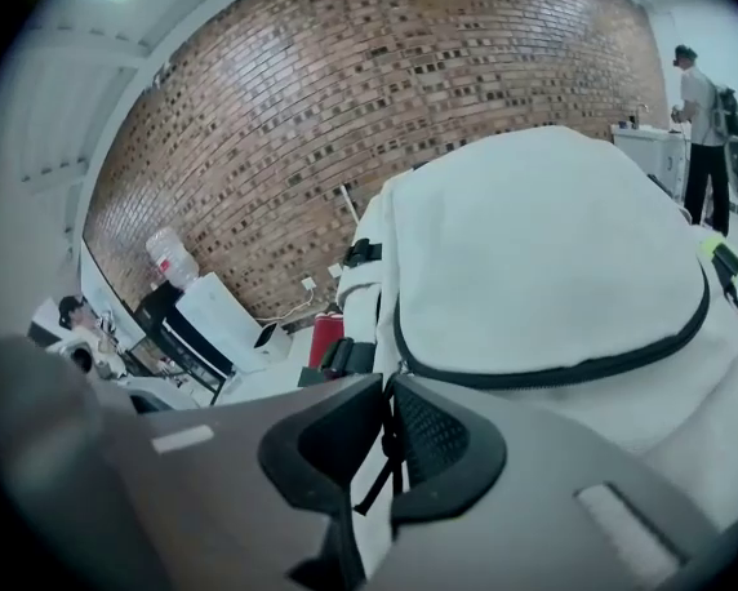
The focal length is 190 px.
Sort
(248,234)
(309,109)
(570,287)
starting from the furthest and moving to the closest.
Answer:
1. (248,234)
2. (309,109)
3. (570,287)

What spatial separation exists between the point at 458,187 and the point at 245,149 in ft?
4.403

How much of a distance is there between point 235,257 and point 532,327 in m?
1.696

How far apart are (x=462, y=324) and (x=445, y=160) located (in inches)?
7.80

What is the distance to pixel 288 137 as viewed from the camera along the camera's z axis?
87.3cm

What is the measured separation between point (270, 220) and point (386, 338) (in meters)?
1.320

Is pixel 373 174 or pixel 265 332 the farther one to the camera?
pixel 265 332

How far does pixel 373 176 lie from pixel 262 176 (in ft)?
2.243

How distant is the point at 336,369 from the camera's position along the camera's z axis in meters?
0.163

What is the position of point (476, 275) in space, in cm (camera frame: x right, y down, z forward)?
(8.3, -1.5, 13.6)

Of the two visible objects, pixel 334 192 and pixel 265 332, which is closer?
pixel 334 192

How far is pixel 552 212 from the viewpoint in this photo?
0.342 feet

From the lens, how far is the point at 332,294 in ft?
5.050

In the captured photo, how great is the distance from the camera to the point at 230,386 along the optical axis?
4.799 ft

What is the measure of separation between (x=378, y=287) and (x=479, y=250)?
0.101 metres

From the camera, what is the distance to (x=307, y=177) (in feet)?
3.343

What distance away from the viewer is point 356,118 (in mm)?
814

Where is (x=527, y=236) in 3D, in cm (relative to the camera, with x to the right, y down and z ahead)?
(11.9, -4.3, 11.6)

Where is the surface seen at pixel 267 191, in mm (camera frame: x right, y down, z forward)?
(-646, -630, 1062)

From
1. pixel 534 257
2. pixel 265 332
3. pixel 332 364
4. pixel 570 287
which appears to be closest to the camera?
pixel 570 287

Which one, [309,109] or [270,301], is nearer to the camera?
[309,109]

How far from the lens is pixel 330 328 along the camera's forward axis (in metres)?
0.274

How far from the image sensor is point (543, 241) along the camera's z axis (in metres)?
0.106
